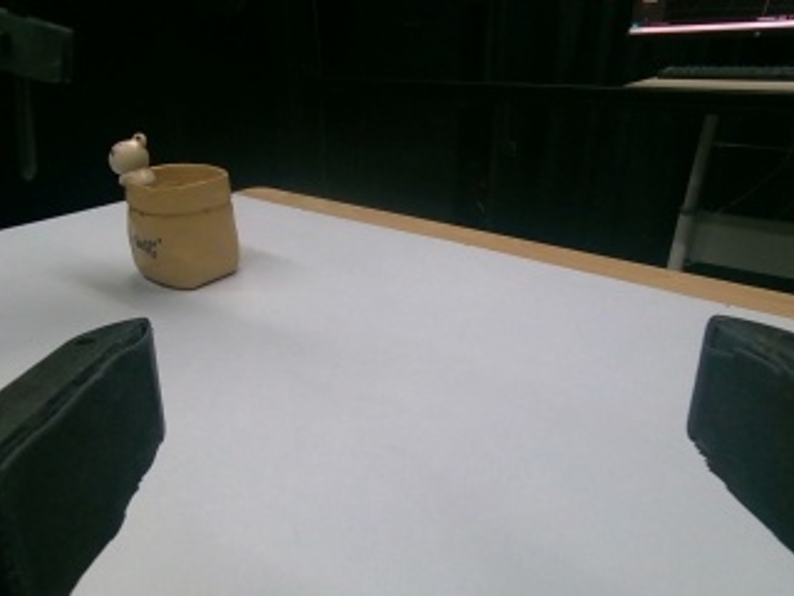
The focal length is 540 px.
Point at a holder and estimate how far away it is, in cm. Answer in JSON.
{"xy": [179, 224], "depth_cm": 37.5}
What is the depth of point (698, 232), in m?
1.568
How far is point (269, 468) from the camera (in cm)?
22.9
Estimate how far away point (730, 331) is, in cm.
7.8
